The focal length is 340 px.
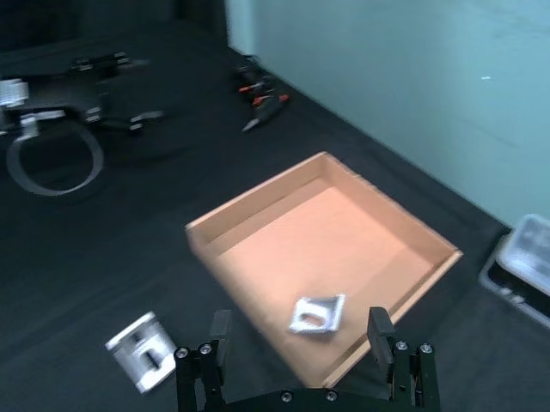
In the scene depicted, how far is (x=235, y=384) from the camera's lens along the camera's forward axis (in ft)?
0.93

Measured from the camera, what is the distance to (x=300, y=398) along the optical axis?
0.344 feet

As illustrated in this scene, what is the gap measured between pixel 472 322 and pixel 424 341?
0.195 ft

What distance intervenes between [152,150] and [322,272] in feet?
0.95

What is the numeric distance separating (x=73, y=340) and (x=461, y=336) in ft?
1.19

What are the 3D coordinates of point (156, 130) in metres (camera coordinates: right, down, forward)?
(-0.175, -0.113, 0.504)

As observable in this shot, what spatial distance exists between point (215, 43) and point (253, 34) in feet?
1.37

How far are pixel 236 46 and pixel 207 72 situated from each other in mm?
515

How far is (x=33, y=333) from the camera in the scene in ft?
0.99

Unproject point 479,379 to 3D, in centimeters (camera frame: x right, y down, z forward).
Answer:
(18.5, 15.6, 30.2)

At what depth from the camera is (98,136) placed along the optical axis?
0.49 meters

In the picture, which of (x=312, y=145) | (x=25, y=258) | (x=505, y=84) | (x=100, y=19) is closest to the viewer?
(x=25, y=258)

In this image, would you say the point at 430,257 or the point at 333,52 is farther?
the point at 333,52

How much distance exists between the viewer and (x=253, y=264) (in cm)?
36.2

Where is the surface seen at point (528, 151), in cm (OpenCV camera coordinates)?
(45.9, -10.0, 60.4)

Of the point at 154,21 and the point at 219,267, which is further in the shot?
the point at 154,21

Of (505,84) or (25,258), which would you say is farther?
(505,84)

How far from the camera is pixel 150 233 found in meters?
0.38

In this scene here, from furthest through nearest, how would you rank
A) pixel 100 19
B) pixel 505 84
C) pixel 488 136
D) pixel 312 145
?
1. pixel 100 19
2. pixel 488 136
3. pixel 505 84
4. pixel 312 145

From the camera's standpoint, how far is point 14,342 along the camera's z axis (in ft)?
0.96

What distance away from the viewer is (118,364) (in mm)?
289

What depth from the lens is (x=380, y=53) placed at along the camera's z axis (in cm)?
75.2

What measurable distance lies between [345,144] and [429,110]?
1.068 ft
